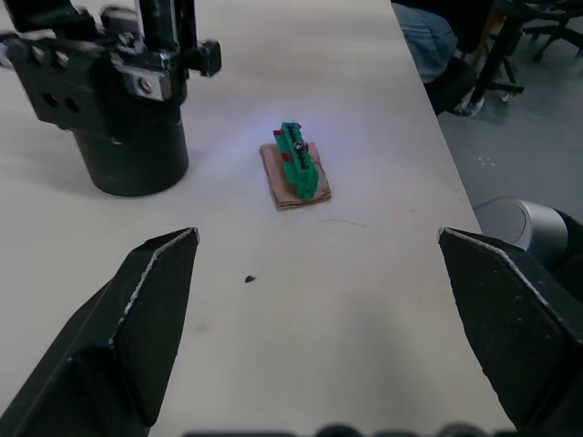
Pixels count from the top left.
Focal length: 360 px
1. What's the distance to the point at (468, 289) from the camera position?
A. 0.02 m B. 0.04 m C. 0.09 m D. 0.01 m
C.
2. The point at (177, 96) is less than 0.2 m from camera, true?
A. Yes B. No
A.
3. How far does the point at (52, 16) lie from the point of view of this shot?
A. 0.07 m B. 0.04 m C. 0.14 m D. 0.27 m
C.
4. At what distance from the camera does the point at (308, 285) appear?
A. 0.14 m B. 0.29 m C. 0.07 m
A.
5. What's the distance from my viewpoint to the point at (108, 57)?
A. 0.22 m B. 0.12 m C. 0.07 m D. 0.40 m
B.
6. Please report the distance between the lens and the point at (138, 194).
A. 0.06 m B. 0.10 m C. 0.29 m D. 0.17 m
D.
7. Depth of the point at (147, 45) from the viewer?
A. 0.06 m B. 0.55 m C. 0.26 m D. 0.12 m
D.
